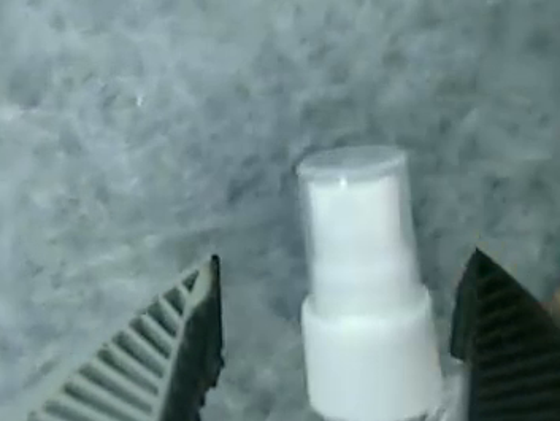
<question>What distance is point (389,94) from the camera at? (in millimetres)</question>
<answer>127 millimeters</answer>
<question>Find the distance between point (226,46) and the camera. (in millimetres)</question>
<answer>122 millimeters</answer>
<question>does point (381,370) exceed 200 millimeters in distance from the camera
Return a boolean.</question>
<answer>false</answer>
